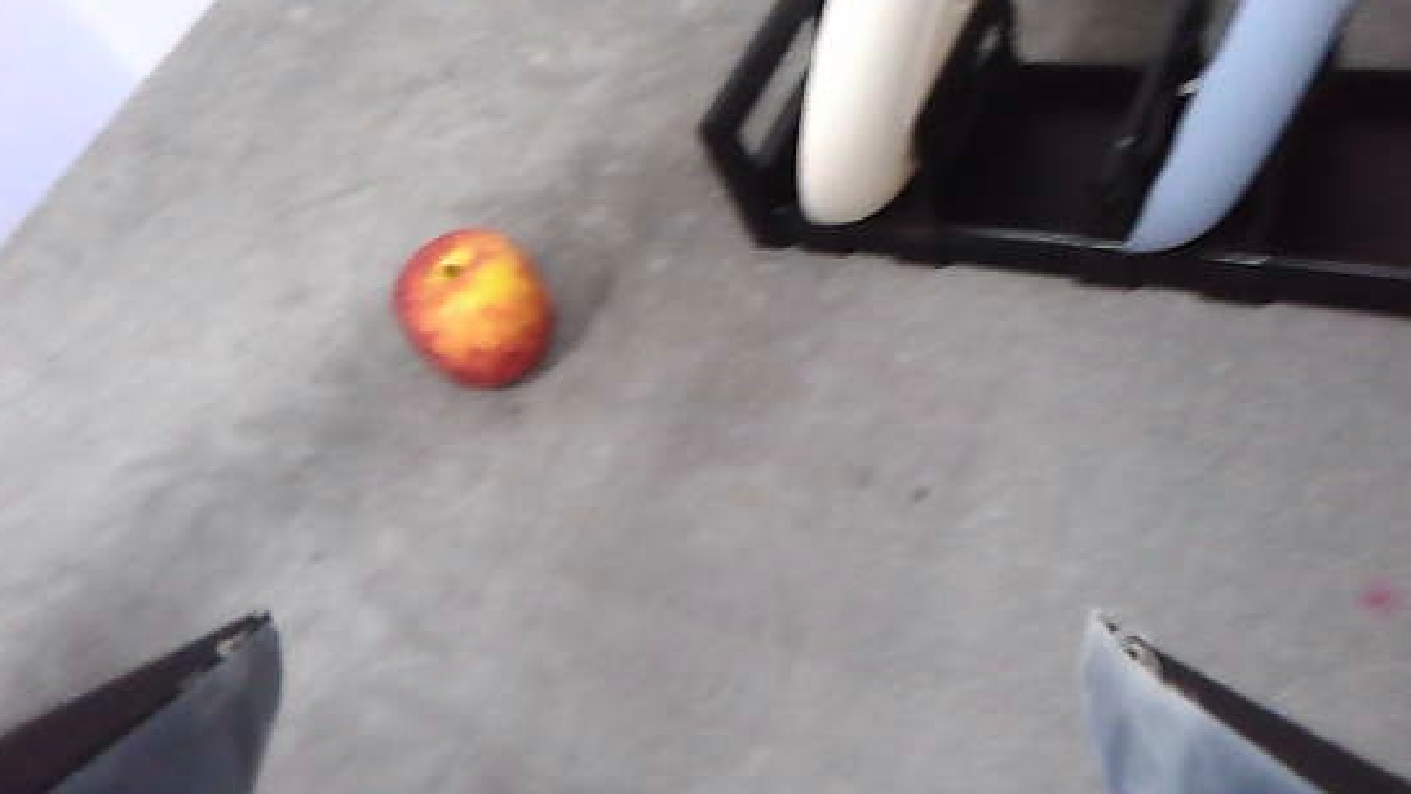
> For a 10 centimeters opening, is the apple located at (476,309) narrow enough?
Yes.
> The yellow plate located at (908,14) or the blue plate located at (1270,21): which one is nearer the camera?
The blue plate.
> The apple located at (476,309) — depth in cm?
Approx. 54.2 centimeters.
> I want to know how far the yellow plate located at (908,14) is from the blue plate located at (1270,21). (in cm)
Approx. 12.3 centimeters.
